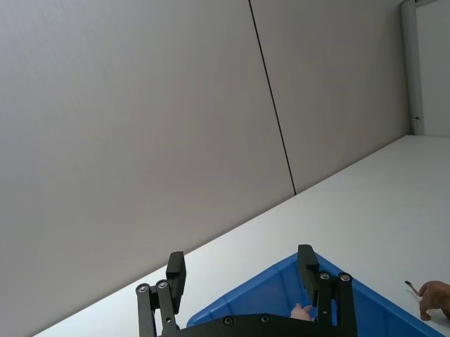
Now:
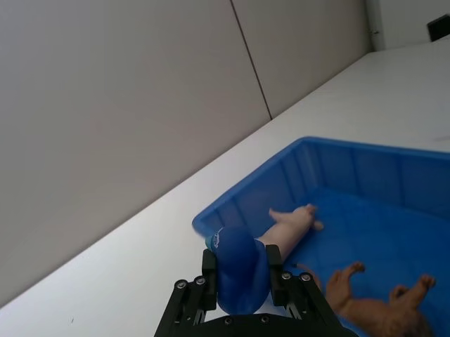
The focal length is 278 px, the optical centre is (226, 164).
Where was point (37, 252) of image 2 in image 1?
[59, 295]
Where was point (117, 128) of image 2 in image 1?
[147, 194]
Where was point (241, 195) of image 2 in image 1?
[236, 302]
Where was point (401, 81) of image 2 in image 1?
[430, 184]
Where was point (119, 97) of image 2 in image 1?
[153, 167]
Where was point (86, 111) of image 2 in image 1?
[123, 178]
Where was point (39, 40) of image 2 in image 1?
[95, 119]
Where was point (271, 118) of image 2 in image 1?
[294, 193]
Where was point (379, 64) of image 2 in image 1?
[413, 152]
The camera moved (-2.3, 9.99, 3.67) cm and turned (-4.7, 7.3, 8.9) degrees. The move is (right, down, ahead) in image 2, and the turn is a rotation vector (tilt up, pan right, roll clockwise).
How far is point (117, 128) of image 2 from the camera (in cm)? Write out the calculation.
Same point in image 1: (147, 194)
Lens distortion: small
Without the rotation = (147, 194) rotated by (4.7, -7.3, -8.9) degrees = (112, 187)
Parallax in y = 187 - 128 = 59 px
Pixels from centre = 187 - 164 = 23 px
Depth = (focal length * move down - pixels from centre * move ahead) / parallax = (278 * 9.99 - 23 * 3.67) / 59 = (2777.22 - 84.41) / 59 = 2692.81 / 59 = 45.6 cm
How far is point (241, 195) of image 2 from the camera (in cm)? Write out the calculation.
Same point in image 1: (236, 302)
Lens distortion: small
Without the rotation = (236, 302) rotated by (4.7, -7.3, -8.9) degrees = (220, 274)
Parallax in y = 274 - 195 = 79 px
Pixels from centre = 274 - 164 = 110 px
Depth = (focal length * move down - pixels from centre * move ahead) / parallax = (278 * 9.99 - 110 * 3.67) / 79 = (2777.22 - 403.7) / 79 = 2373.52 / 79 = 30.0 cm
